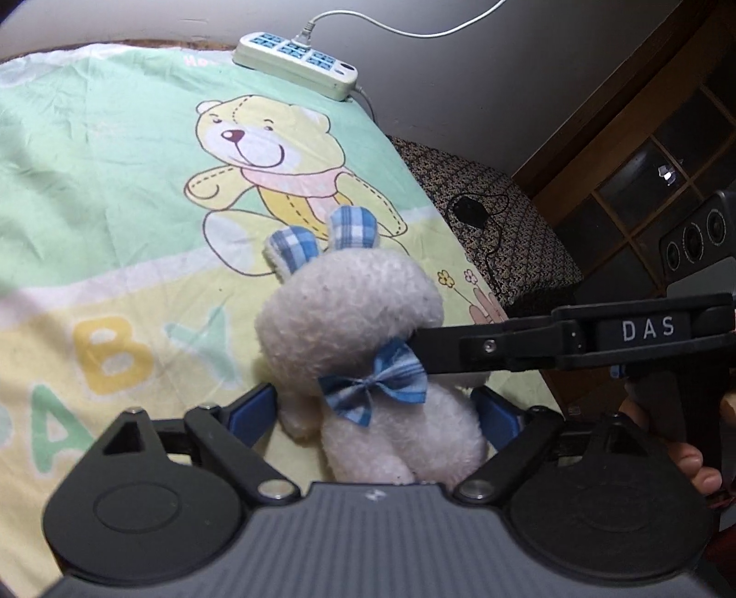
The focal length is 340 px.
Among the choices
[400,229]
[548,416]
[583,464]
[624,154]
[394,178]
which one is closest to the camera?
[583,464]

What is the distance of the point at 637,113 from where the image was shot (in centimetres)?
83.3

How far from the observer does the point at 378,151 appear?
0.35 m

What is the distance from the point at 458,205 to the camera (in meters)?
0.67

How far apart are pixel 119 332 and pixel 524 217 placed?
1012 mm

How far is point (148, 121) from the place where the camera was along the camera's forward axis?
201mm

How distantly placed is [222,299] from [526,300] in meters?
0.66

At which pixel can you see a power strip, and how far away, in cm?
(295, 65), 33.6 cm

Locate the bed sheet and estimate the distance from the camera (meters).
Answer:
(115, 184), 0.159 meters

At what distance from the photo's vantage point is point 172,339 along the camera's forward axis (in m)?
0.14

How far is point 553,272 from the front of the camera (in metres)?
0.82

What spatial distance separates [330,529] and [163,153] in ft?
0.84

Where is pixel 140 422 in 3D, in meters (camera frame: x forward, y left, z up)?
(0.078, 0.069, -0.034)

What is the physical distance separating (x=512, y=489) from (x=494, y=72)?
2.928 ft

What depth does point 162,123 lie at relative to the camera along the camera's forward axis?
0.21 m

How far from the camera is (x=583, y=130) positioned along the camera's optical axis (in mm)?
942

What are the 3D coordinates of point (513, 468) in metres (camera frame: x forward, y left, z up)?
(0.066, -0.030, -0.036)

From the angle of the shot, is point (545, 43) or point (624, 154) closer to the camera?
point (545, 43)

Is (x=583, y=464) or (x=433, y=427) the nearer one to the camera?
(x=583, y=464)
